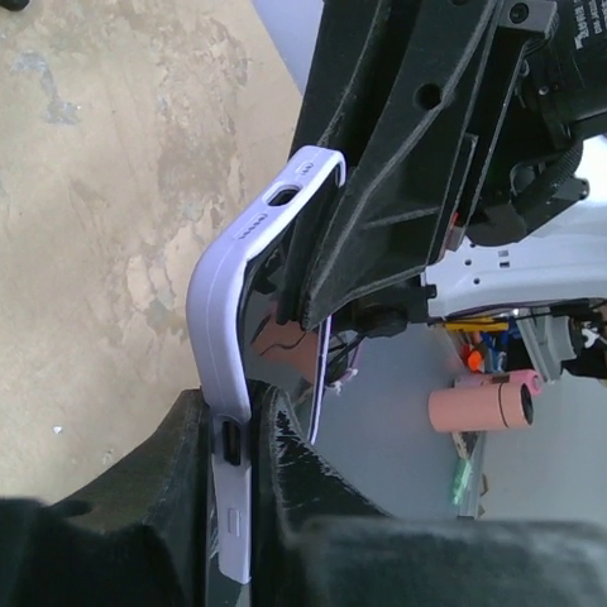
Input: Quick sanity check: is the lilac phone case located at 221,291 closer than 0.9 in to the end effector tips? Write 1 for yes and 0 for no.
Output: 0
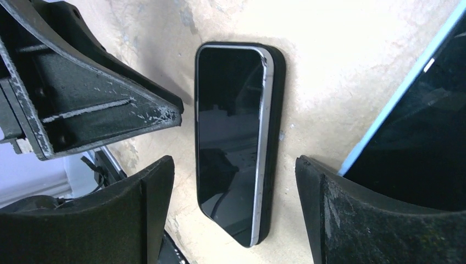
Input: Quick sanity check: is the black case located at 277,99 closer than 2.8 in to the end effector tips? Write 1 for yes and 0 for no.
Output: 1
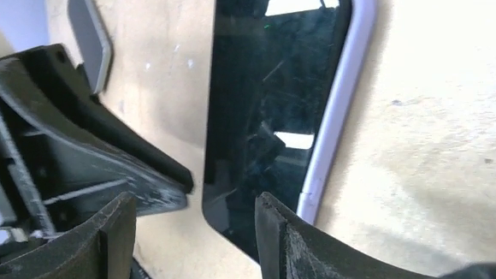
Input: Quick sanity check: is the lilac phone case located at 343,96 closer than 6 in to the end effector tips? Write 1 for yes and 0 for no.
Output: 1
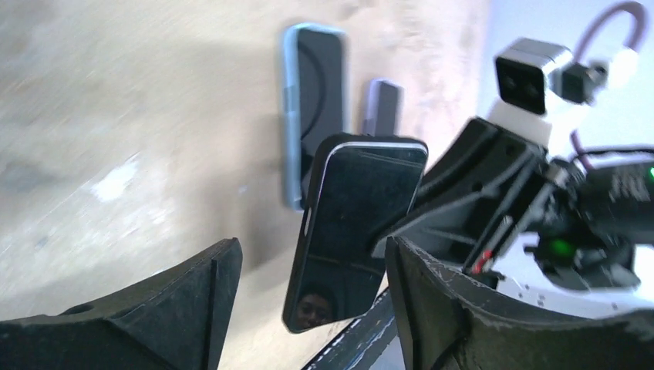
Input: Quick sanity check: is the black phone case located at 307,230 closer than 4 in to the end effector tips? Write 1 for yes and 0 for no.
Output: 1
